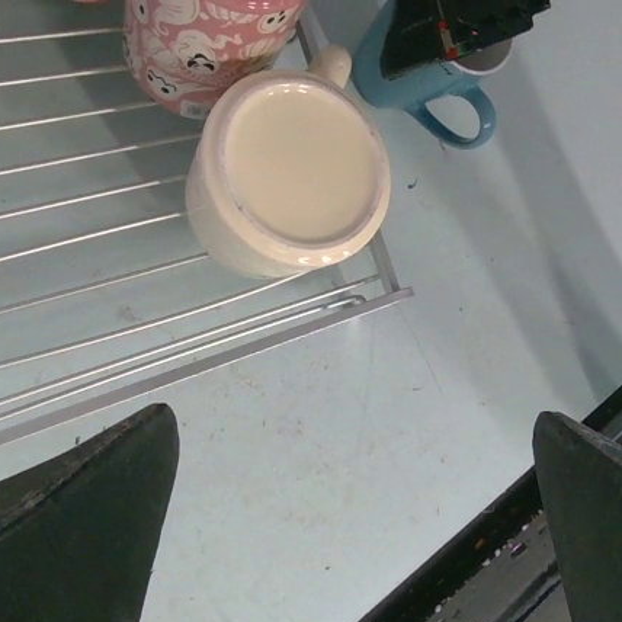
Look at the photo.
Operator: To drag a selection box from the center of the cream mug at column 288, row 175 to the center of the patterned pink cup in top-origin pixel coordinates, would the y displacement be negative or positive?
Robot: negative
Operator: Which direction, left or right, would you tug the patterned pink cup to get it nearer the middle of the image?
Robot: right
Operator: After a vertical flip (top swapped with bottom), which half of the image would the patterned pink cup be in, left or right?
Robot: left
Operator: Reading the photo as a north-up map, which of the cream mug or the patterned pink cup would you reach first when walking in from its southern edge?
Robot: the cream mug
